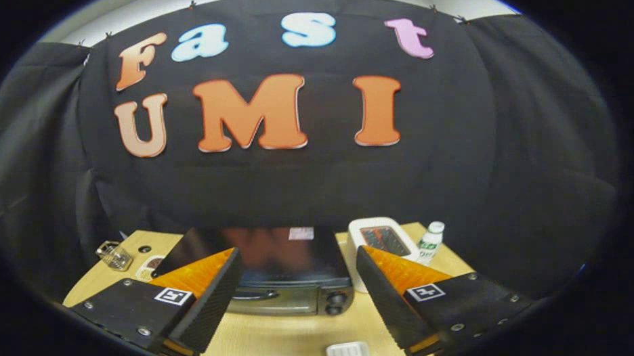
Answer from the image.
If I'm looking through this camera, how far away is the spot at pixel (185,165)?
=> 67.4 cm
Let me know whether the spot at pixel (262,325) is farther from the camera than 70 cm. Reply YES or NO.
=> NO
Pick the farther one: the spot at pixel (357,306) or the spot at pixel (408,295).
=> the spot at pixel (357,306)
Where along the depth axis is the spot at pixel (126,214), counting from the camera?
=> 74.7 cm
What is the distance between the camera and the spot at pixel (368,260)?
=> 13.0 cm
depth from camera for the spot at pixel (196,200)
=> 72.2 cm
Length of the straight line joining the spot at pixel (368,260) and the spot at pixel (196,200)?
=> 75.9 cm
